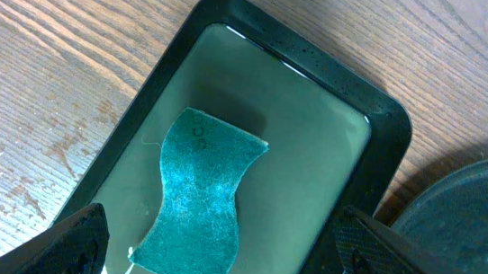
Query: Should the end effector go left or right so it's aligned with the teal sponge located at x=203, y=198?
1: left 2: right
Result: 1
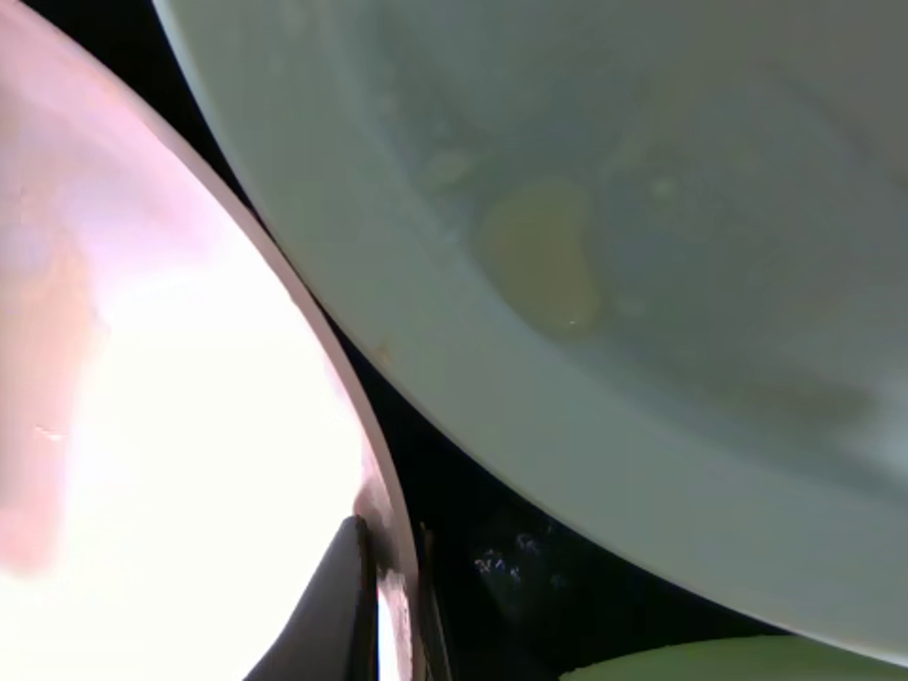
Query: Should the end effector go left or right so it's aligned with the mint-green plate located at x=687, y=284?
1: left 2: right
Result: 2
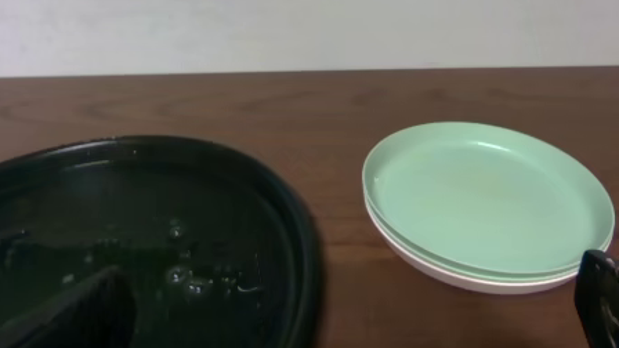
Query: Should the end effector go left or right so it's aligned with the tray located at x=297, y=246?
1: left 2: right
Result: 1
